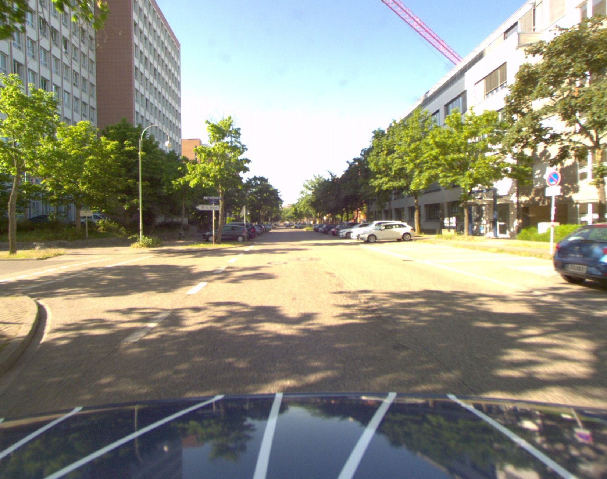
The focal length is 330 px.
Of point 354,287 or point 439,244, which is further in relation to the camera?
point 439,244

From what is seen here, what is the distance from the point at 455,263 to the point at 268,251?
997 cm

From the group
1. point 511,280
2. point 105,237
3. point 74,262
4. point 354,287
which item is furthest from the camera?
point 105,237

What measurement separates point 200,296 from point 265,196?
2336 inches

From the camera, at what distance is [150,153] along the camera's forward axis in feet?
92.2

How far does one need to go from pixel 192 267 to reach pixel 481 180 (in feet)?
56.2

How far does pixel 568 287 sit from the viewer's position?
8327 millimetres

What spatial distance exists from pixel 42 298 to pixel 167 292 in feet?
9.69

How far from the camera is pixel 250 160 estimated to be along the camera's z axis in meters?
23.2

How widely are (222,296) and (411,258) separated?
33.8 ft

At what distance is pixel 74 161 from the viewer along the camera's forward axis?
1758 centimetres

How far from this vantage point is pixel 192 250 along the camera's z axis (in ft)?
66.0

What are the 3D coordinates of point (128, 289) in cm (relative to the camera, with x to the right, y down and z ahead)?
(-472, 132, 872)

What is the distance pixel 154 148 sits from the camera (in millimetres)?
28318

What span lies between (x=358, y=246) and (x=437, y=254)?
6956 mm

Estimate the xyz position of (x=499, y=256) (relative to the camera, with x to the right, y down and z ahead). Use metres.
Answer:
(8.61, 0.69, 15.58)

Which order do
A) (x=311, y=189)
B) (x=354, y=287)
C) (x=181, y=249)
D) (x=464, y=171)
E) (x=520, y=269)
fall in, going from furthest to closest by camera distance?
(x=311, y=189)
(x=464, y=171)
(x=181, y=249)
(x=520, y=269)
(x=354, y=287)

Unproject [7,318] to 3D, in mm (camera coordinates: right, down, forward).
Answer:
(-5293, 1410, 5653)

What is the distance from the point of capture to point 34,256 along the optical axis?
16.2 metres

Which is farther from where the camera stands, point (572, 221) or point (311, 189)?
point (311, 189)

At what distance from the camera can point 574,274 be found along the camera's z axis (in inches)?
292

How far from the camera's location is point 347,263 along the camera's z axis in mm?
13371

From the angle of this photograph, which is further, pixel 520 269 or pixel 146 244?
pixel 146 244
